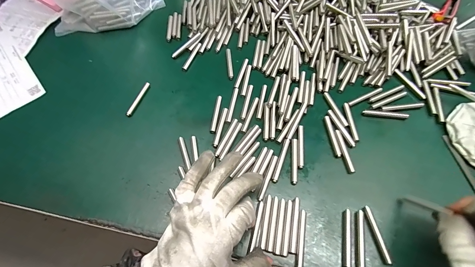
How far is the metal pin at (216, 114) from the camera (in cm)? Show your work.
Edges: (219, 95), (212, 132)
Physical size ≈ 5.2 cm
Size in pixels = √((219 − 212)² + (132 − 95)²) = 38 px
Focal length ≈ 250 px
Depth = focal length × physical size ÷ size in pixels = 250 × 5.2 ÷ 38 = 34.2 cm
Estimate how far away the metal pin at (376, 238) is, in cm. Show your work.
Edges: (365, 205), (389, 265)
Physical size ≈ 6.8 cm
Size in pixels = √((389 − 365)² + (265 − 205)²) = 65 px
Depth = focal length × physical size ÷ size in pixels = 250 × 6.8 ÷ 65 = 26.2 cm
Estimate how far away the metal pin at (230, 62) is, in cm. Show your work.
Edges: (227, 48), (231, 79)
Physical size ≈ 4.9 cm
Size in pixels = √((231 − 227)² + (79 − 48)²) = 31 px
Depth = focal length × physical size ÷ size in pixels = 250 × 4.9 ÷ 31 = 39.5 cm
